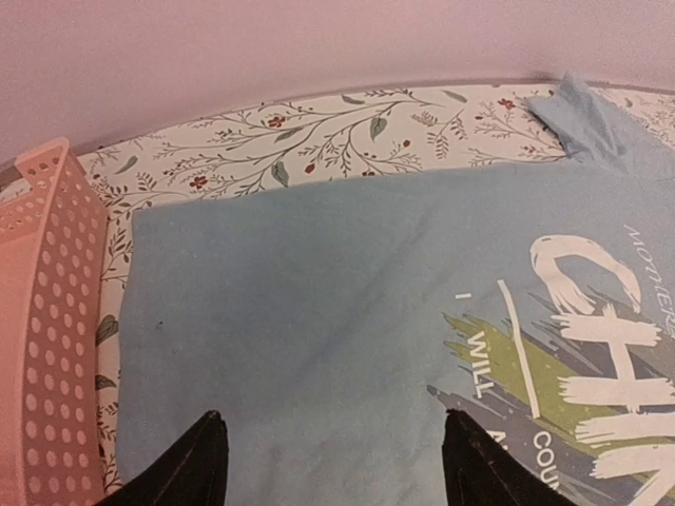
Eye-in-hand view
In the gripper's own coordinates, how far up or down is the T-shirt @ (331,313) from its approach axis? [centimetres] 4.7 down
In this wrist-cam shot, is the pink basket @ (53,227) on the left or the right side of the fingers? left
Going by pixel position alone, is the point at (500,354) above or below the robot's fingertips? above
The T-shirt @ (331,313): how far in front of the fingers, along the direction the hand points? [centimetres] 12.3
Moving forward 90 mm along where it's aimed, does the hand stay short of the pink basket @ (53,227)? yes
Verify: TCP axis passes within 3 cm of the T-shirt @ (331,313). no
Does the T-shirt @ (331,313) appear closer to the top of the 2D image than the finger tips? yes
